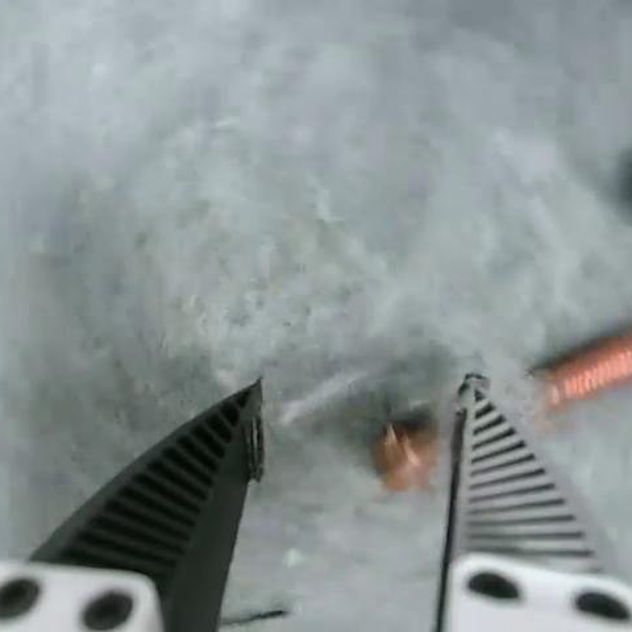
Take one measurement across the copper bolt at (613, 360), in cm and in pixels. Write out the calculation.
Actual size ≈ 1.1 cm
Endpoints: (605, 341), (622, 382)
Apparent size = √((622 − 605)² + (382 − 341)²) = 44 px
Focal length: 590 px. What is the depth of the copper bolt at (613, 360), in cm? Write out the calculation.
Distance = focal length × actual size ÷ apparent size = 590 × 1.1 ÷ 44 = 14.8 cm
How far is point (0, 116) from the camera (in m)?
0.192
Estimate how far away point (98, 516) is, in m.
0.090
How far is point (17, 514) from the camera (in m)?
0.219
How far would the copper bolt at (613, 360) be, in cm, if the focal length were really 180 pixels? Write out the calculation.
Distance = focal length × actual size ÷ apparent size = 180 × 1.1 ÷ 44 = 4.5 cm
